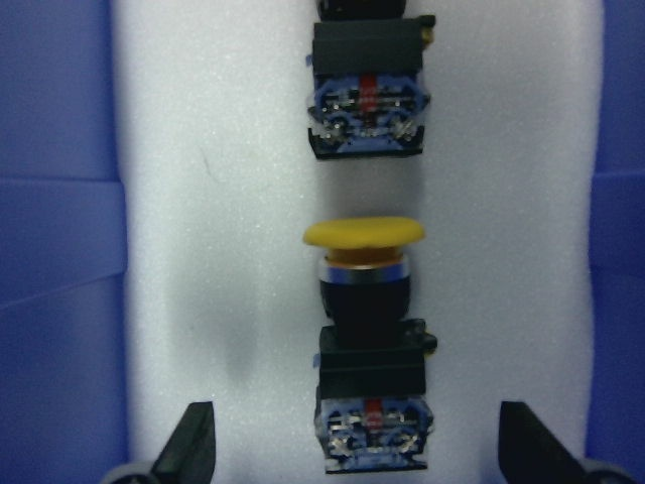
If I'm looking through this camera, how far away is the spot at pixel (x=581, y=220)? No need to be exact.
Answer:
Around 17 cm.
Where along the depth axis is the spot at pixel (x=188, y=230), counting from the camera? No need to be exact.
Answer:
About 17 cm.
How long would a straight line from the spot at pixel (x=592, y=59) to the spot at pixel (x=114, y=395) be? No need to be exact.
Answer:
Around 21 cm.
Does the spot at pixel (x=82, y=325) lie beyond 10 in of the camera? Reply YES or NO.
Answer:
NO
